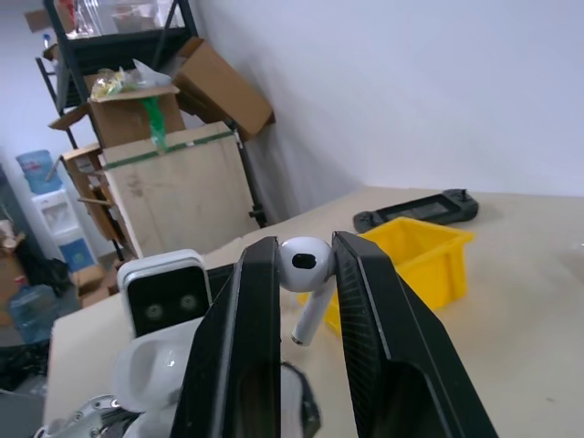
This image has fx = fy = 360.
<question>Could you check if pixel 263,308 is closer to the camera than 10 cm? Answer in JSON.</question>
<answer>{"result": true}</answer>
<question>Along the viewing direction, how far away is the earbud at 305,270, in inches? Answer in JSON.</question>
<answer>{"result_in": 3.8}</answer>
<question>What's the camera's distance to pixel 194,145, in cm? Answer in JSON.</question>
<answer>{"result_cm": 108.9}</answer>
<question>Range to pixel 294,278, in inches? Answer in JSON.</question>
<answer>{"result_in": 3.8}</answer>
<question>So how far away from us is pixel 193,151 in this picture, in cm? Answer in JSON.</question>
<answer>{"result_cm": 108.9}</answer>
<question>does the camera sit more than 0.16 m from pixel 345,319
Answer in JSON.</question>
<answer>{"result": false}</answer>
